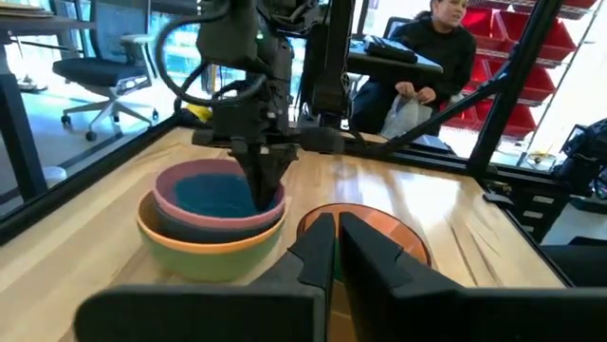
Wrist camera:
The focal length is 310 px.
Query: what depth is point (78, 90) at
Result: Around 110.7 inches
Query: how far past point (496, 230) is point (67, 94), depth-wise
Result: Around 88.2 inches
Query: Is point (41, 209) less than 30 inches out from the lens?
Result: Yes
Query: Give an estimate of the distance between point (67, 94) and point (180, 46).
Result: Around 44.3 inches
